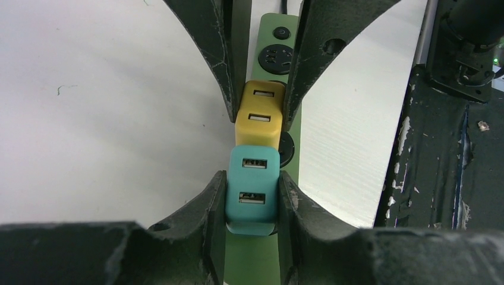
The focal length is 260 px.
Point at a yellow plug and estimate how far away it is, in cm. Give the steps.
Position in the image: (258, 124)
Edge pixels: (238, 111), (282, 116)
Size in the image = √((282 − 238)² + (116 − 111)²) = 44 px
Real size ≈ 2.5 cm
Depth = focal length × real size ÷ size in the image = 260 × 2.5 ÷ 44 = 14.8 cm
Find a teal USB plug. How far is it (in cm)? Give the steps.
Position in the image: (254, 163)
Edge pixels: (249, 234), (255, 145)
Size in the image = √((255 − 249)² + (234 − 145)²) = 89 px
Real size ≈ 4.5 cm
Depth = focal length × real size ÷ size in the image = 260 × 4.5 ÷ 89 = 13.1 cm
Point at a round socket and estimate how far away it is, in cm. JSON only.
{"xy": [275, 54], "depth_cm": 23.2}
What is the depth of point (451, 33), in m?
0.300
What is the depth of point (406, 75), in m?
0.288
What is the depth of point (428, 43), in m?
0.306
